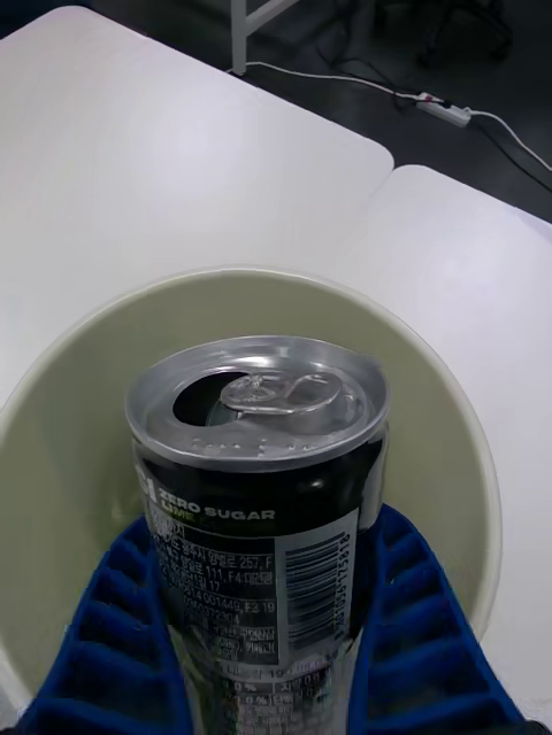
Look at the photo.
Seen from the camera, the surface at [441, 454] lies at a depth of 210 millimeters.
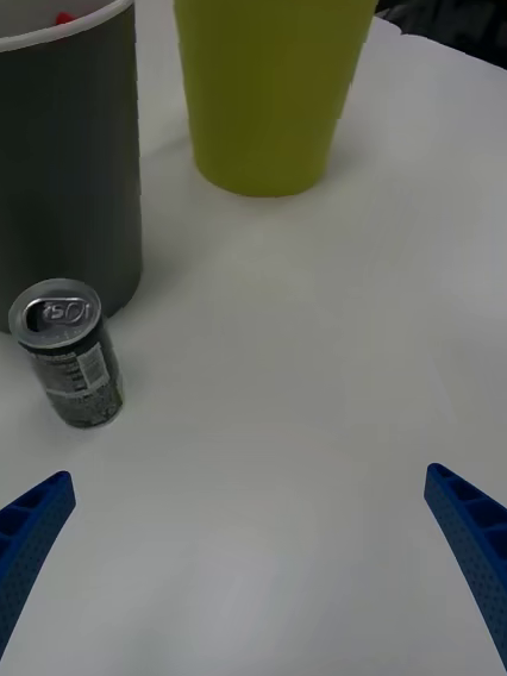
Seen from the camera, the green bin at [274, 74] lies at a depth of 409 millimeters.
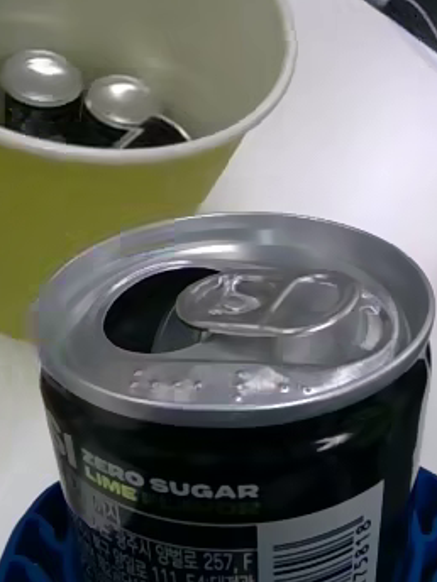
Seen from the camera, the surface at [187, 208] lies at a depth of 341 millimeters.
